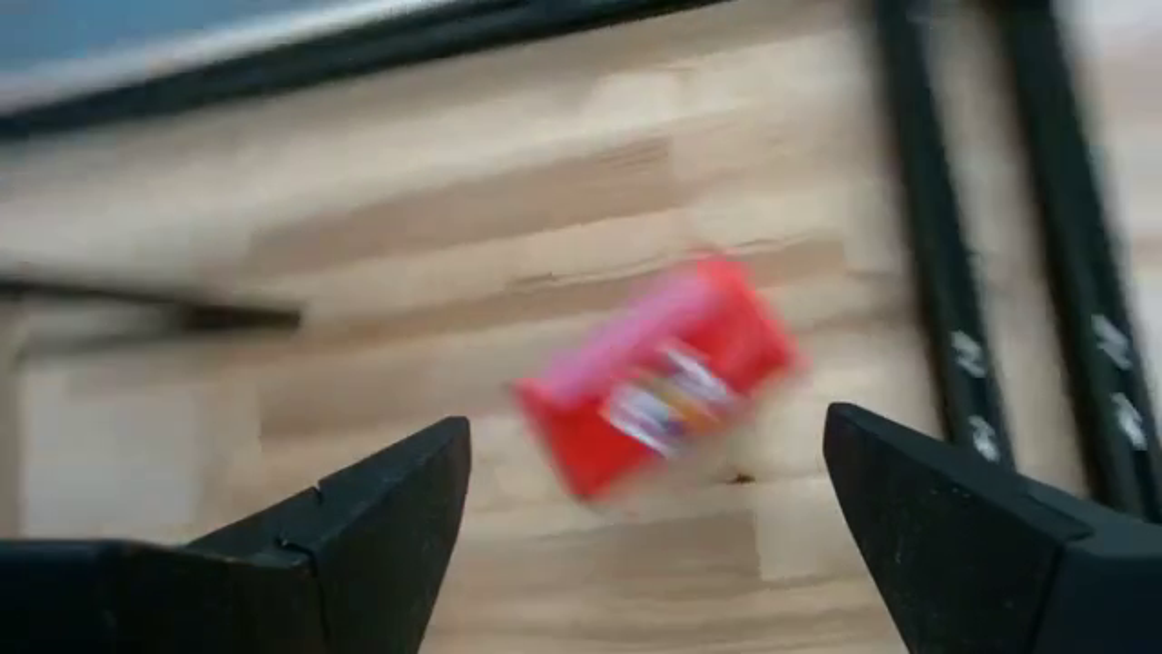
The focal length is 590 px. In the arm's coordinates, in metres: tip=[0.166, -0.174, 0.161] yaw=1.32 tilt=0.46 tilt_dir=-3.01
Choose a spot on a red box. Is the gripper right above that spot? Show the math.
Red box: pixel (643, 391)
Spot straight below the gripper: (665, 408)
Offset right in the picture ~ -0.006 m
Offset up in the picture ~ 0.005 m
Picture right, in the arm's axes = (cos(yaw), sin(yaw)) = (cos(1.32), sin(1.32)) = (0.248, 0.969)
Picture up, in the arm's axes = (-sin(yaw), cos(yaw)) = (-0.969, 0.248)
Move = offset right * picture right + offset up * picture up = -0.006 * (0.248, 0.969) + 0.005 * (-0.969, 0.248) = (-0.006, -0.005) m
Target = tip + move = (0.166, -0.174) + (-0.006, -0.005) = (0.160, -0.179) m
Length of the move = sqrt((-0.006)**2 + (-0.005)**2) = 0.008 m
Lined up (within 0.02 m)? 0.008 < 0.02, so yes
